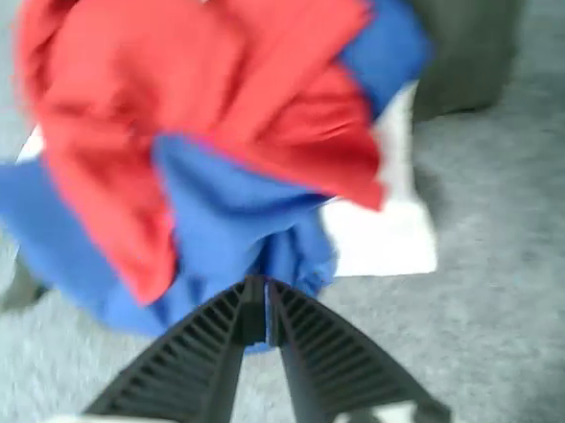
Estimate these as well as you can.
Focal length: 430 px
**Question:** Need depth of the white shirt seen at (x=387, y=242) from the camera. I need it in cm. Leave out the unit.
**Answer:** 21.2

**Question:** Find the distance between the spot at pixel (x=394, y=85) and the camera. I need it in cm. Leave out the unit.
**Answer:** 21.1

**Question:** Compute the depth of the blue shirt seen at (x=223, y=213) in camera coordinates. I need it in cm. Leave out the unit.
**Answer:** 18.9

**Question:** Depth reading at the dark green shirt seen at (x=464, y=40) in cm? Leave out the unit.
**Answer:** 22.8

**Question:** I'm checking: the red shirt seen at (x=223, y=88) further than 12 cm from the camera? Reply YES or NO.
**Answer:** YES

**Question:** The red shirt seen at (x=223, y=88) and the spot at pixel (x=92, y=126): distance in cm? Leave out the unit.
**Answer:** 5.4

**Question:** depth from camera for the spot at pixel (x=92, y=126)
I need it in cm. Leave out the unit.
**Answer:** 17.2

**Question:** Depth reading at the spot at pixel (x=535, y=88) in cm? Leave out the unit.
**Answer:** 23.1

